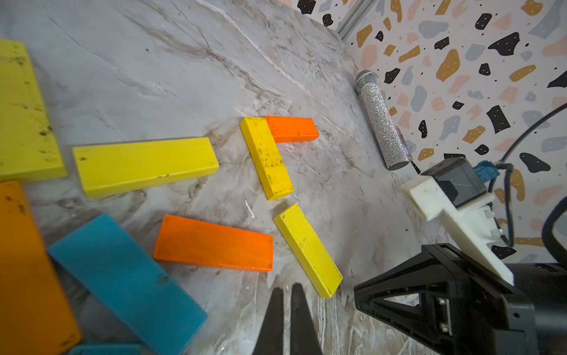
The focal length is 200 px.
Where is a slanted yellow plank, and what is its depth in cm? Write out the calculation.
Location: (308, 250)
Endpoints: (297, 260), (322, 244)
Size in pixels = sqrt((322 - 297)**2 + (260 - 244)**2) = 30 px
True size ~ 3.2 cm
Distance from the camera = focal length * true size / size in pixels = 200 * 3.2 / 30 = 21.3 cm
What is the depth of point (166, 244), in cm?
13.5
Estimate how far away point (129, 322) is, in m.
0.108
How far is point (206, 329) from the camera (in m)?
0.140
